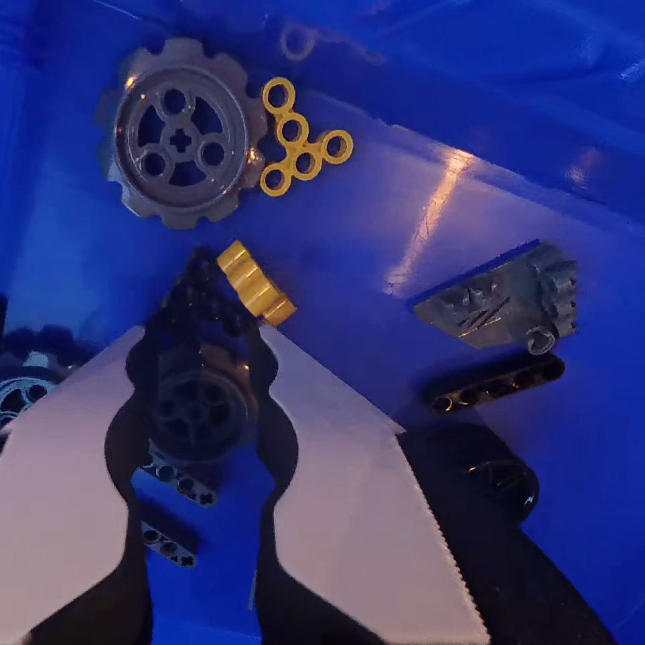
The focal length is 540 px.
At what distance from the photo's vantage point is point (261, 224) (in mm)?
146

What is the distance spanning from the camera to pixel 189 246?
5.64 inches

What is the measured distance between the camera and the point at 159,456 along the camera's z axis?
154 mm

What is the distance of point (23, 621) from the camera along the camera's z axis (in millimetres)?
55

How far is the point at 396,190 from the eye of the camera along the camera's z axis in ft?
0.496

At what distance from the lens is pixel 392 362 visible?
17.0 centimetres

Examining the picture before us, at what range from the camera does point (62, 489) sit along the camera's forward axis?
7.4 centimetres
